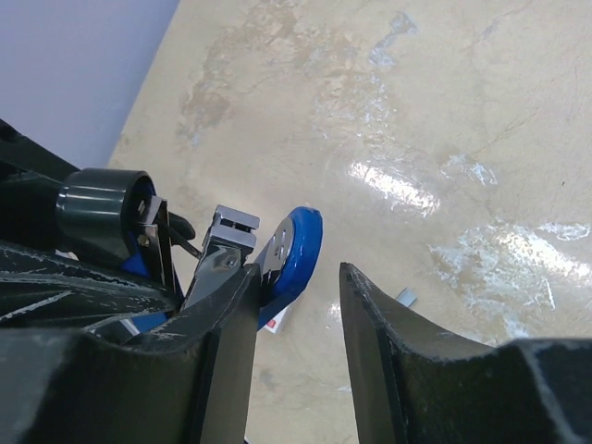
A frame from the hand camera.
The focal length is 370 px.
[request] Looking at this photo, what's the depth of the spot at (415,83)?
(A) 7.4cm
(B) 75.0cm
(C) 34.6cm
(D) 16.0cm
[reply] (C)
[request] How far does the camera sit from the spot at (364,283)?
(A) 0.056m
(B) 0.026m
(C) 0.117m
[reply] (C)
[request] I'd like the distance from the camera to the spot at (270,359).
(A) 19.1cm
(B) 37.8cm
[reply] (B)
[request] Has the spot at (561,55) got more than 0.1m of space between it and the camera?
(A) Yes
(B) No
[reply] (A)
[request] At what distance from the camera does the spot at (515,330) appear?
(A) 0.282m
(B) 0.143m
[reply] (A)
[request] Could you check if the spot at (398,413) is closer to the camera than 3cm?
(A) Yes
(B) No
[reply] (B)
